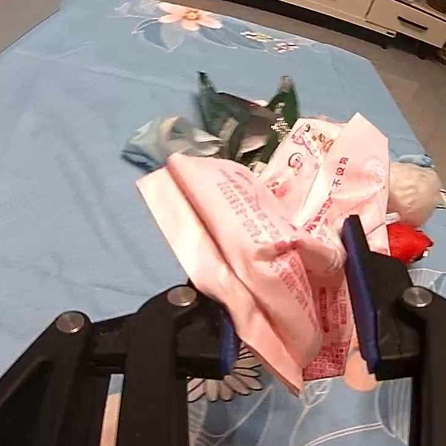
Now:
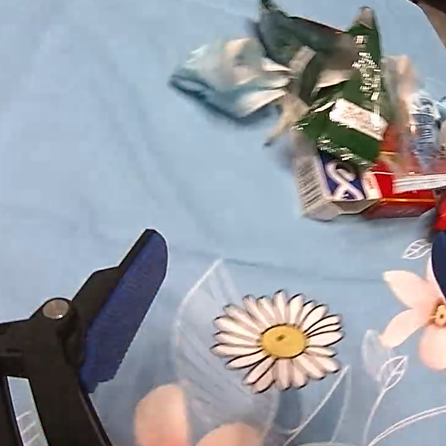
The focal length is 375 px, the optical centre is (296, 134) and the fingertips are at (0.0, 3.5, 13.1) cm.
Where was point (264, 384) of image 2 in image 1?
[195, 396]
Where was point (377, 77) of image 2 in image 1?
[291, 139]
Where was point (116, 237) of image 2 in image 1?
[79, 282]
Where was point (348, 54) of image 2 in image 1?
[265, 122]
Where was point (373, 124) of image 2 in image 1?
[288, 181]
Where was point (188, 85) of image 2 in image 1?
[135, 157]
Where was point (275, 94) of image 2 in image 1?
[206, 161]
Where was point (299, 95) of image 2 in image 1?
[228, 160]
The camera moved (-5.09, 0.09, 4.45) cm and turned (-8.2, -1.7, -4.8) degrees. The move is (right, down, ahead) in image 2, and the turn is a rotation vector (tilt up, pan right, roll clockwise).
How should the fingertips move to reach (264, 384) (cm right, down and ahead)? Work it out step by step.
In image 1: (195, 396)
Lens distortion: too large to triangulate
Depth by eye ≈ 15.6 cm
Right of the camera ≈ -1.6 cm
Down from the camera ≈ 12.5 cm
Offset = (right, down, depth) − fingertips = (-1.6, 12.5, 15.6) − (0.0, 3.5, 13.1) = (-1.6, 9.0, 2.5) cm
Between the fingers? no
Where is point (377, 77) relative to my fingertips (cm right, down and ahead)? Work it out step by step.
In image 1: (291, 139)
Lens distortion: small
Without the rotation = (291, 139) rotated by (8.2, 1.7, 4.8) degrees = (304, 85)
Disparity in x = 304 − 377 = -73 px
Pixels from centre = 304 − 296 = 8 px
Depth = (focal length × move right − pixels from centre × move ahead) / disparity = (375 × (-5.09) − 8 × 4.45) / (-73) = (-1908.75 − 35.6) / (-73) = -1944.35 / (-73) = 26.6 cm
Right of the camera = (x − centre x) × depth / focal length = (377 − 296) × 26.6 / 375 = 5.7 cm
Down from the camera = (y − centre y) × depth / focal length = (77 − 134) × 26.6 / 375 = -4.0 cm
Offset = (right, down, depth) − fingertips = (5.7, -4.0, 26.6) − (0.0, 3.5, 13.1) = (5.7, -7.5, 13.5) cm
Between the fingers? no
